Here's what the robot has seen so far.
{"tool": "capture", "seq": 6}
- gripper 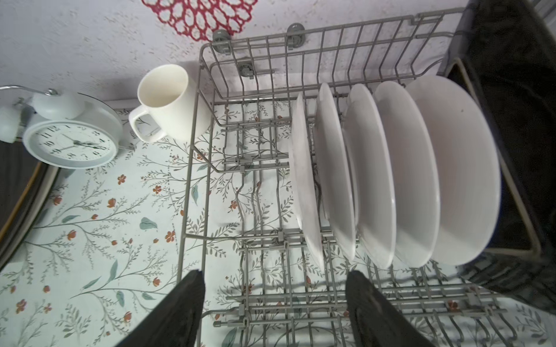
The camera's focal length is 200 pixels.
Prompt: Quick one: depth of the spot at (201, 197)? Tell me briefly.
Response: It's 33.1 centimetres away.

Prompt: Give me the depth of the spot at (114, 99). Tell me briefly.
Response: 44.3 centimetres.

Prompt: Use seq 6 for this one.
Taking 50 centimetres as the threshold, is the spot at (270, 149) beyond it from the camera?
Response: No

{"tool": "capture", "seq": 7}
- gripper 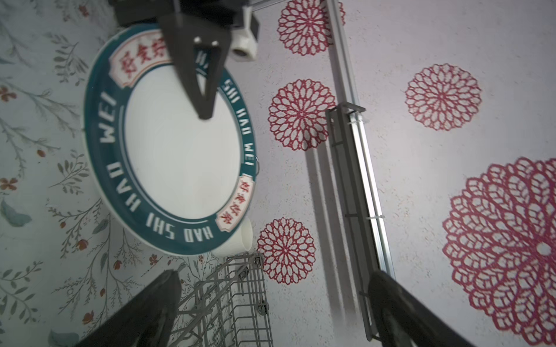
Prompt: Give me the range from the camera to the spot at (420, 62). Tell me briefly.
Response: It's 53.8 centimetres away.

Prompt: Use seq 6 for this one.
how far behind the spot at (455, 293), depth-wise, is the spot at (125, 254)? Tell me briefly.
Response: Roughly 4.2 centimetres.

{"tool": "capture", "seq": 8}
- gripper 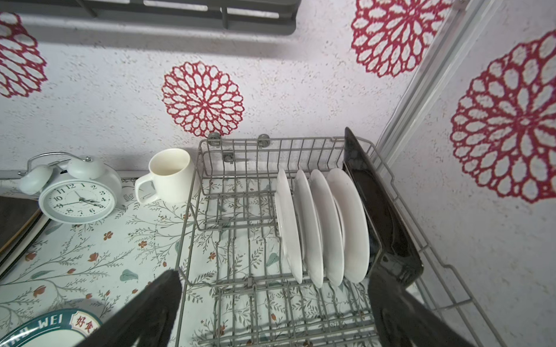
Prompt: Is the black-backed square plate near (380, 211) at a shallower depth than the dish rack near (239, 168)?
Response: Yes

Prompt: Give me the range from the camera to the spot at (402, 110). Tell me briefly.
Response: 47.2 centimetres or so.

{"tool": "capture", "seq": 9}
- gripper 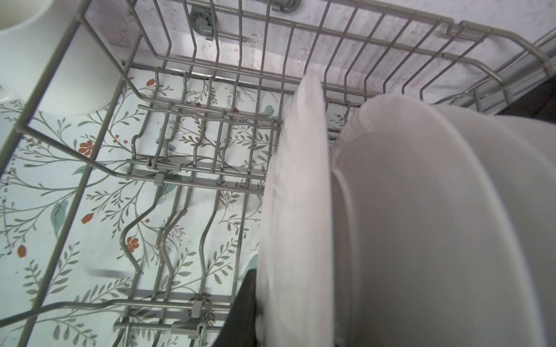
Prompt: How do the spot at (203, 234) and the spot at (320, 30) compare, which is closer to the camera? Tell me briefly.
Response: The spot at (203, 234) is closer.

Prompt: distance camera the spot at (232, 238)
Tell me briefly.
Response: 20.3 centimetres from the camera.

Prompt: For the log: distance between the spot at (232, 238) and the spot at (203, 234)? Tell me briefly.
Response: Somewhere around 2.9 centimetres.

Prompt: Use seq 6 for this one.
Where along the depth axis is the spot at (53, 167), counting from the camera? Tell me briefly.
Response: I'd say 34.1 centimetres.

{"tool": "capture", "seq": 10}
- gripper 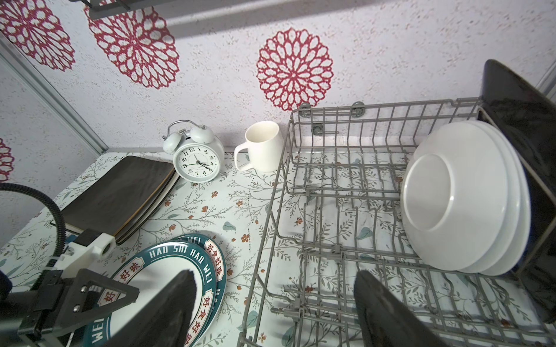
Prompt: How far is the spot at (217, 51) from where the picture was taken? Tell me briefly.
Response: It's about 43.4 centimetres away.

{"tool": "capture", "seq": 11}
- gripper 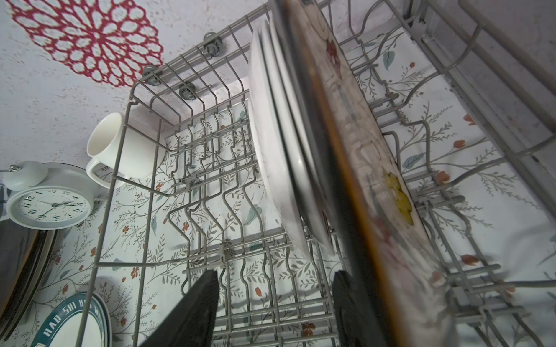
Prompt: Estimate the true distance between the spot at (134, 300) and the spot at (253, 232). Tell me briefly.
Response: Roughly 21.1 centimetres in a straight line.

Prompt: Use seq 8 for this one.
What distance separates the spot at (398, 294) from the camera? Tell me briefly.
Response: I'd say 7.7 centimetres.

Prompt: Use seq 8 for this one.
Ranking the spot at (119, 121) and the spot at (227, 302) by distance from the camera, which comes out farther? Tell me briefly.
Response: The spot at (119, 121), by depth.

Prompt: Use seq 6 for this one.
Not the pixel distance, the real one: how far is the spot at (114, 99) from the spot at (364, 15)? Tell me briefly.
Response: Roughly 53.0 centimetres in a straight line.

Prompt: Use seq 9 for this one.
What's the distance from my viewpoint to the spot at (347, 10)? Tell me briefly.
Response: The camera is 21.5 centimetres from the spot at (347, 10).

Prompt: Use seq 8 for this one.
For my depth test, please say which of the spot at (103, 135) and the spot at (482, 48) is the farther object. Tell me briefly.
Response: The spot at (103, 135), by depth.

